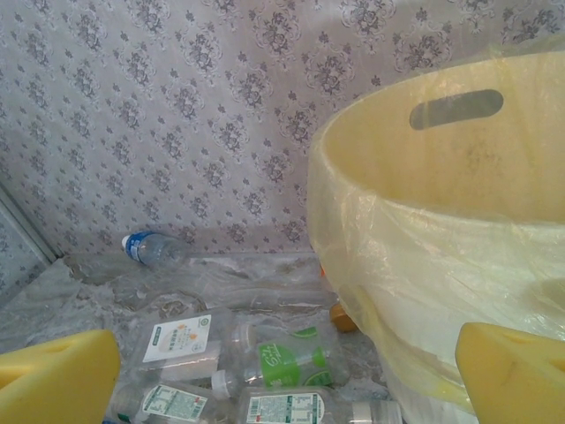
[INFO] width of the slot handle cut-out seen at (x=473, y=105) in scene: 3 centimetres.
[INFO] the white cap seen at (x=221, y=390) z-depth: 40 centimetres.
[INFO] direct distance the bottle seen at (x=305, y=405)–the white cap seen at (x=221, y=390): 11 centimetres.
